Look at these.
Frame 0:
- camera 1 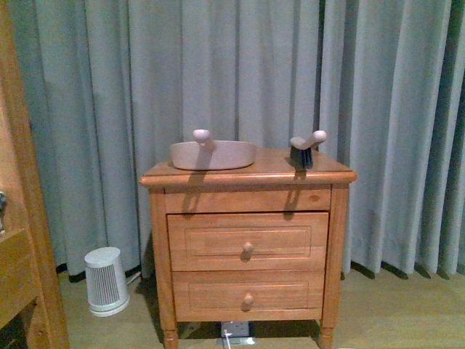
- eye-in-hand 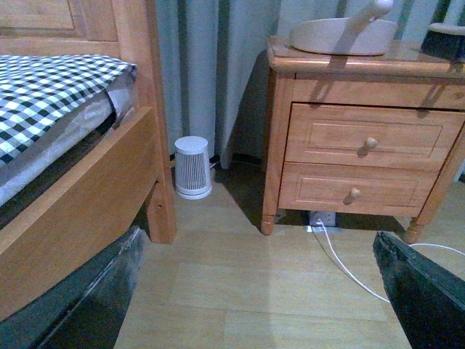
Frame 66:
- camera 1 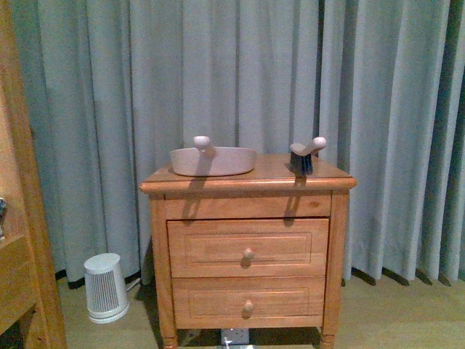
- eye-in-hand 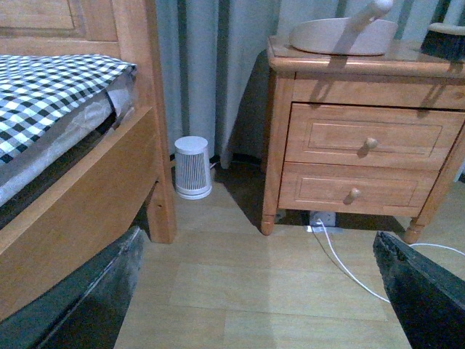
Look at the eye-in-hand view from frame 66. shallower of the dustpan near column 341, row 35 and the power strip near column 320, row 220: the dustpan
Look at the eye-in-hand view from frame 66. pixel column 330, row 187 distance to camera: 76 centimeters
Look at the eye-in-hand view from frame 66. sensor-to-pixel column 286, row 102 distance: 64 centimeters
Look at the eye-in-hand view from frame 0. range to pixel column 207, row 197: 104 centimeters
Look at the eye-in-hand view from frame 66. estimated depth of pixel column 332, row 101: 64 centimeters
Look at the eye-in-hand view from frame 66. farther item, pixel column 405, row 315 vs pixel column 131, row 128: pixel column 131, row 128
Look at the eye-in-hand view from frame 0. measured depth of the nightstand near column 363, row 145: 69 centimeters
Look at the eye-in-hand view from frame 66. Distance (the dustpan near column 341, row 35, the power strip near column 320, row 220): 54 centimeters
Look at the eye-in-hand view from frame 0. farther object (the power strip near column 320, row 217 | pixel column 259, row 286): the power strip near column 320, row 217
